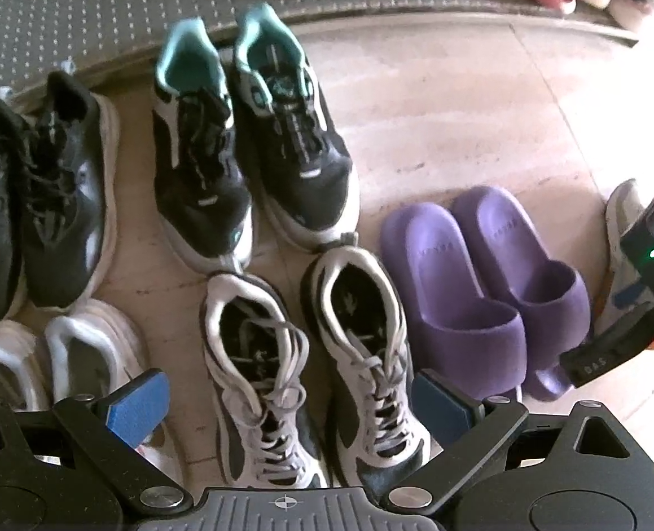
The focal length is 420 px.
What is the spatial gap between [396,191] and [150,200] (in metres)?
0.266

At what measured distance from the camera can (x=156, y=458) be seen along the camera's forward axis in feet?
1.054

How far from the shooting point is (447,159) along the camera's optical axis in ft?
1.565

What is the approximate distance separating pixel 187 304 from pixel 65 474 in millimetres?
352

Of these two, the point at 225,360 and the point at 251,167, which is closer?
the point at 225,360

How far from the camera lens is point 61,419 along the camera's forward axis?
0.076 metres

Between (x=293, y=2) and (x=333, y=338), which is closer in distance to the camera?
(x=333, y=338)

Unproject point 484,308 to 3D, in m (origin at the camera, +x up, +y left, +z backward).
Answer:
(-0.042, -0.160, -0.405)

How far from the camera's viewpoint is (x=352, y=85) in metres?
0.481

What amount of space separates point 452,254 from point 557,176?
0.232 metres

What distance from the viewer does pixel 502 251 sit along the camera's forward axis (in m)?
0.431

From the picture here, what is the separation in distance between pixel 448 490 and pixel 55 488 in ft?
0.224

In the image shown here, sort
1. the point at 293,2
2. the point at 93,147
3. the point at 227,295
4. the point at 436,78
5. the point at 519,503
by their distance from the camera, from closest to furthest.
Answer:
1. the point at 519,503
2. the point at 227,295
3. the point at 93,147
4. the point at 293,2
5. the point at 436,78

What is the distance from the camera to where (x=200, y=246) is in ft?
1.186

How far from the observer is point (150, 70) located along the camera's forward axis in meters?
0.425

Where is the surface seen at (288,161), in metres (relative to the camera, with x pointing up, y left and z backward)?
(0.095, 0.034, -0.375)

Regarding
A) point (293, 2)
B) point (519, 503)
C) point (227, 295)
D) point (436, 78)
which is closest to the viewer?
point (519, 503)

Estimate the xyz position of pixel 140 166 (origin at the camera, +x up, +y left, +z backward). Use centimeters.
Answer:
(11.1, 20.2, -41.9)

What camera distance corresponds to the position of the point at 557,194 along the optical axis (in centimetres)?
49.6

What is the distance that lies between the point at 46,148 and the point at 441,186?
420 mm

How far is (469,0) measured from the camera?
48.4 cm

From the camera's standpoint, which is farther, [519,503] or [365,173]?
[365,173]
